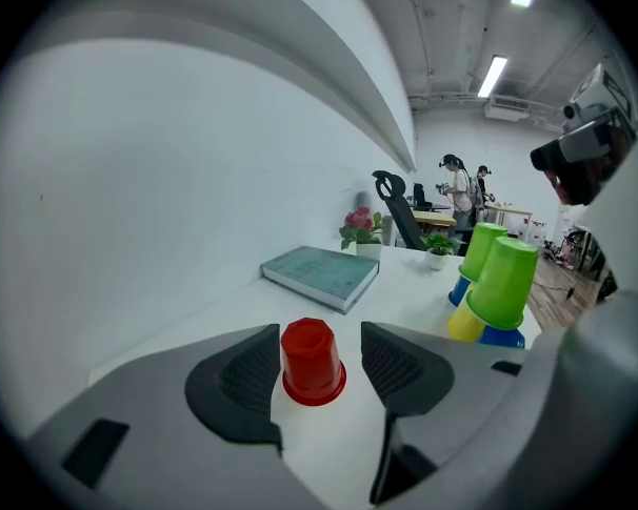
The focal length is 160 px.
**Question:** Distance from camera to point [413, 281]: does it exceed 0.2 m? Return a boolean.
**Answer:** True

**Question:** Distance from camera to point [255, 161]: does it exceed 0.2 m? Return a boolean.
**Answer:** True

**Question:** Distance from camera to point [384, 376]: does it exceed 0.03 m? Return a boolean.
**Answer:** True

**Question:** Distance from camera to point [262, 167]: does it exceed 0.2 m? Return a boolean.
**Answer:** True

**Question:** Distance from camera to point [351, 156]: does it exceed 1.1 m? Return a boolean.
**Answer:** False

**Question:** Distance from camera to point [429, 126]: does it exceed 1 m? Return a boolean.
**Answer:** True

